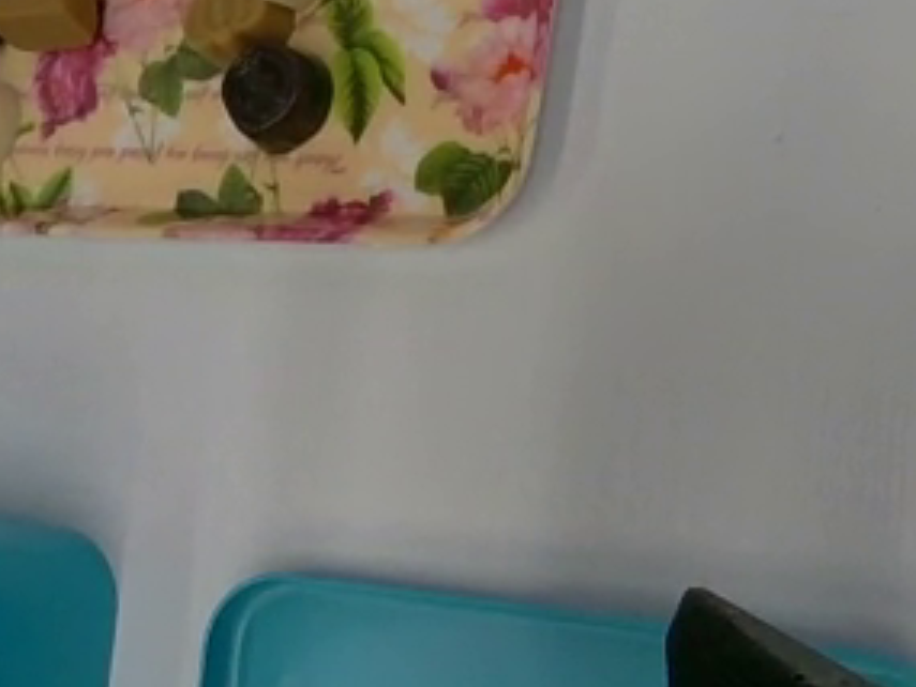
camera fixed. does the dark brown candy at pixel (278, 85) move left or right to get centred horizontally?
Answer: right
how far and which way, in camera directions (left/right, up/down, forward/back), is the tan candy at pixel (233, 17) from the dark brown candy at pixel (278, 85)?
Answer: left 1.2 centimetres; up 1.9 centimetres; forward 0.5 centimetres
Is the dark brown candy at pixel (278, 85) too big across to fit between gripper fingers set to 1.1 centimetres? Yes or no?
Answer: yes
